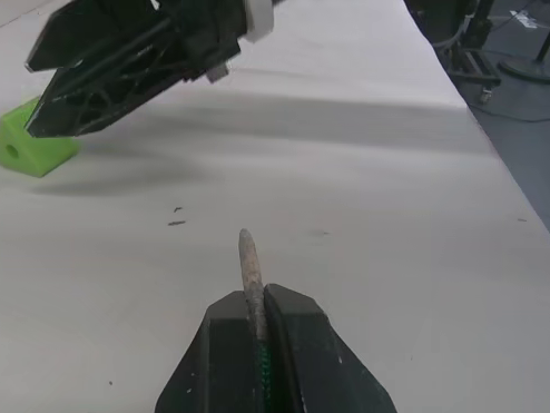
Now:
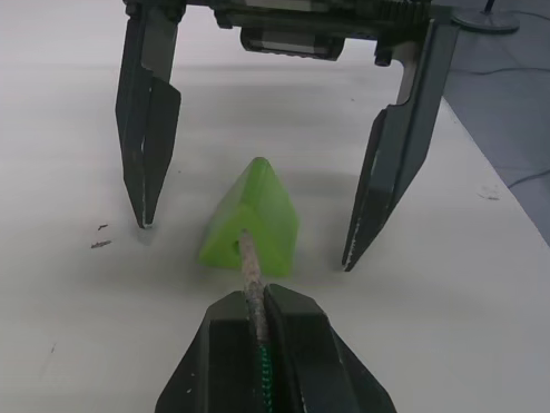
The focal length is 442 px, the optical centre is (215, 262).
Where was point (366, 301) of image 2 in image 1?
[400, 291]
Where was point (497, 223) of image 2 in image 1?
[522, 241]
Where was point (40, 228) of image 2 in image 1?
[124, 208]
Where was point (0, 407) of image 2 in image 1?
[94, 338]
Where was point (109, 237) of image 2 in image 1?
[182, 221]
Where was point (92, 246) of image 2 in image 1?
[168, 226]
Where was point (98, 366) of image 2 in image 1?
[173, 316]
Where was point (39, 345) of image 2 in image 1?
[125, 296]
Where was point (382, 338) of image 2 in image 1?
[411, 321]
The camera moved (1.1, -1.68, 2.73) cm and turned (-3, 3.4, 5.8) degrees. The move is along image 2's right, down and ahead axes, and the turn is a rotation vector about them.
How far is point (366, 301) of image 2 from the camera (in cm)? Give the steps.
In image 1: (400, 291)
Lens distortion: small
With the camera's turn undone = (400, 291) rotated by (3, -3.4, -5.8) degrees = (371, 250)
Parallax in y = 250 − 301 = -51 px
Pixels from centre = 250 − 262 = -12 px
Depth = (focal length × move down − pixels from centre × move ahead) ÷ parallax = (442 × (-1.68) − (-12) × 2.73) ÷ (-51) = (-742.56 − (-32.76)) ÷ (-51) = -709.8 ÷ (-51) = 13.9 cm
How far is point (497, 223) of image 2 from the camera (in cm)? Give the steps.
In image 1: (522, 241)
Lens distortion: small
With the camera's turn undone = (522, 241) rotated by (3, -3.4, -5.8) degrees = (482, 190)
Parallax in y = 190 − 223 = -33 px
Pixels from centre = 190 − 262 = -72 px
Depth = (focal length × move down − pixels from centre × move ahead) ÷ parallax = (442 × (-1.68) − (-72) × 2.73) ÷ (-33) = (-742.56 − (-196.56)) ÷ (-33) = -546 ÷ (-33) = 16.5 cm
